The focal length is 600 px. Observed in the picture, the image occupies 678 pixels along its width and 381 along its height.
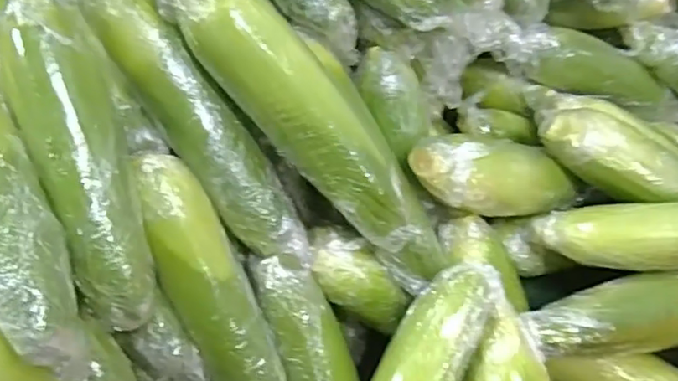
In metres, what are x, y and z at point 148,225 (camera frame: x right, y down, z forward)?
(-0.120, 0.022, 0.372)

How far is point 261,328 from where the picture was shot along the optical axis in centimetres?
39.9

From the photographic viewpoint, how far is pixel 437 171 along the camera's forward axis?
1.387ft

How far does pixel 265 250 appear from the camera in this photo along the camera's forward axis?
1.355ft

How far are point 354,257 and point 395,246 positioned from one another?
0.043 meters

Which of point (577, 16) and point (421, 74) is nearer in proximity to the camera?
point (421, 74)

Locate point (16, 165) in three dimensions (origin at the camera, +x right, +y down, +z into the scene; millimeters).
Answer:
(-180, -14, 327)

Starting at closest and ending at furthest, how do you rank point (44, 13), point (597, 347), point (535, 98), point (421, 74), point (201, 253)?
point (44, 13) → point (201, 253) → point (597, 347) → point (421, 74) → point (535, 98)

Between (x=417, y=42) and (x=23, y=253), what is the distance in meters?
0.318

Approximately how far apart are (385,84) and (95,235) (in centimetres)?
23.7

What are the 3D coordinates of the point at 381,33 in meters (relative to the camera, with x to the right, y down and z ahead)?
(0.032, -0.120, 0.455)

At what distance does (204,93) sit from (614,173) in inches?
12.47

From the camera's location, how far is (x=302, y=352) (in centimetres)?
41.5

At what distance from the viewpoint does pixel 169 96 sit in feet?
1.260

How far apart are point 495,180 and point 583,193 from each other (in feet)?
0.382

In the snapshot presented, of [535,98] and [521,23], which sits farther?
[535,98]

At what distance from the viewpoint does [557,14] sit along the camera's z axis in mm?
600

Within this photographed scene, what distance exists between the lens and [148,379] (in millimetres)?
411

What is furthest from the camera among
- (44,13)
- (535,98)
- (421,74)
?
(535,98)

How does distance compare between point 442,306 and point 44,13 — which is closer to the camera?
point 44,13

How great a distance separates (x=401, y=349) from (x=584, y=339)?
0.134 m

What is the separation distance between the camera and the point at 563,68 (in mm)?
553

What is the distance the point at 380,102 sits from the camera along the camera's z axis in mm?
461
